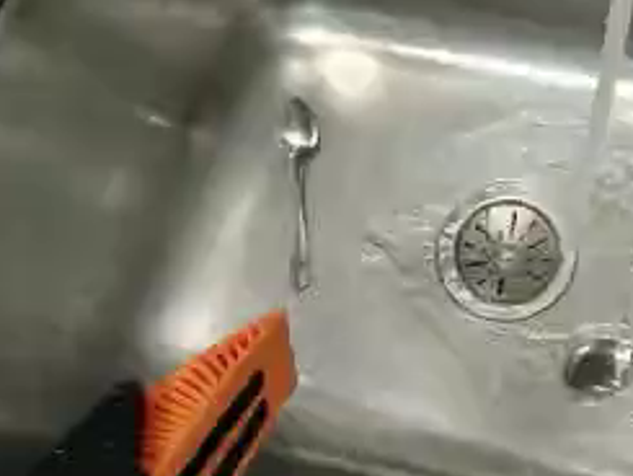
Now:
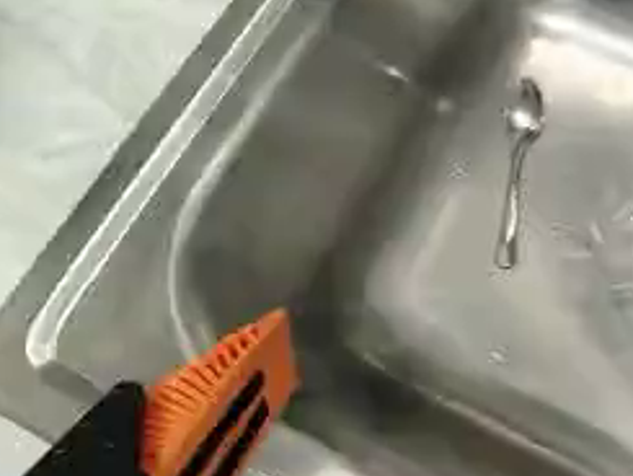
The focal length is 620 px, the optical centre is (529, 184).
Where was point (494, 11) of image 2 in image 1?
[241, 37]
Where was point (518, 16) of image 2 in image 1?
[267, 37]
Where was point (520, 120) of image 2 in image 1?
[292, 139]
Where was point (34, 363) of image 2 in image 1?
out of view
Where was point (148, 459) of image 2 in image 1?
on the gripper
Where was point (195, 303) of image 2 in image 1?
out of view
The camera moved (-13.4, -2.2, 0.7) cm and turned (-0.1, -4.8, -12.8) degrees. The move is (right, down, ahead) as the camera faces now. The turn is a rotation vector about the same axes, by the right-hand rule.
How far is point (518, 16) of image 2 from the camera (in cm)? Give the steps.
Match in image 1: (267, 37)
Lens distortion: small
With the camera's turn undone = (267, 37) rotated by (0.1, 4.8, 12.8) degrees = (363, -7)
Shift in x = 363 - 518 = -155 px
Pixels from centre = 363 - 529 = -166 px
Depth = (focal length * move right - pixels from centre * move ahead) / shift = (620 * (-13.4) - (-166) * 0.7) / (-155) = (-8308 - (-116.2)) / (-155) = -8191.8 / (-155) = 52.9 cm
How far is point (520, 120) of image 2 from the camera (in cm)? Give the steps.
Match in image 1: (292, 139)
Lens distortion: small
With the camera's turn undone = (292, 139) rotated by (0.1, 4.8, 12.8) degrees = (365, 95)
Shift in x = 365 - 520 = -155 px
Pixels from centre = 365 - 529 = -164 px
Depth = (focal length * move right - pixels from centre * move ahead) / shift = (620 * (-13.4) - (-164) * 0.7) / (-155) = (-8308 - (-114.8)) / (-155) = -8193.2 / (-155) = 52.9 cm
